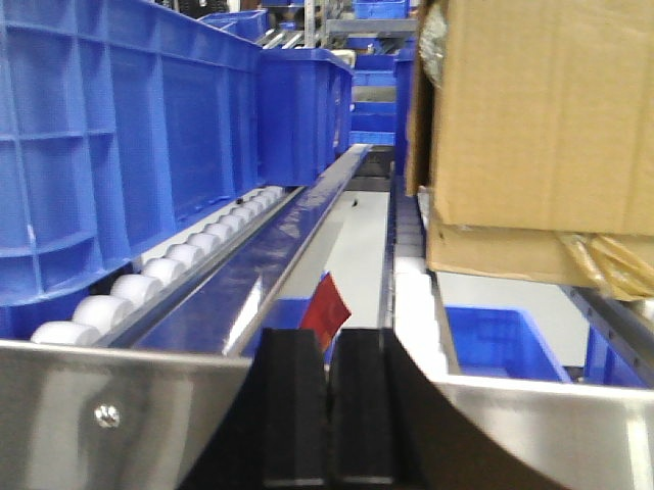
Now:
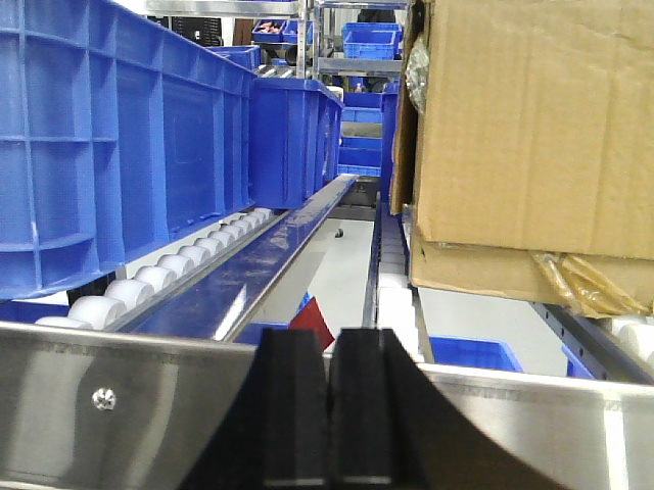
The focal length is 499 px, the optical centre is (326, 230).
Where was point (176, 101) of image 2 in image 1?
[177, 83]
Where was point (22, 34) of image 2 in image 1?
[3, 25]
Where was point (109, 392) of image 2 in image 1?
[112, 409]
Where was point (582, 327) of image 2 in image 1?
[613, 309]
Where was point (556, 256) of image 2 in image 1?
[585, 237]
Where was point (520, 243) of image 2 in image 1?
[546, 224]
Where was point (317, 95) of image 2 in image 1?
[326, 65]
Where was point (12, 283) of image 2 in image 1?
[12, 289]
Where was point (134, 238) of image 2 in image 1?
[139, 231]
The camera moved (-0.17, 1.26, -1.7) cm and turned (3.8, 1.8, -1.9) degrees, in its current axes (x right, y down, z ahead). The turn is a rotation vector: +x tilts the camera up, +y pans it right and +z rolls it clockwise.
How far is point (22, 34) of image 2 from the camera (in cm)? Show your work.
Same point in image 1: (3, 25)
Lens distortion: small
Corrected for the turn = (3, 25) rotated by (-3.8, -1.8, 1.9) degrees = (-5, 48)
Parallax in x = -5 - 22 = -27 px
Pixels from centre = -5 - 326 = -331 px
Depth = (focal length * move right - pixels from centre * move ahead) / parallax = (499 * (-0.17) - (-331) * (-1.7)) / (-27) = (-84.83 - 562.7) / (-27) = -647.53 / (-27) = 24.0 cm
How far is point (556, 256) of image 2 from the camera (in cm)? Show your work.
Same point in image 1: (585, 237)
Lens distortion: small
Corrected for the turn = (585, 237) rotated by (-3.8, -1.8, 1.9) degrees = (565, 278)
Parallax in y = 278 - 256 = 22 px
Pixels from centre = 278 - 230 = 48 px
Depth = (focal length * move down - pixels from centre * move ahead) / parallax = (499 * 1.26 - 48 * (-1.7)) / 22 = (628.74 - (-81.6)) / 22 = 710.34 / 22 = 32.3 cm
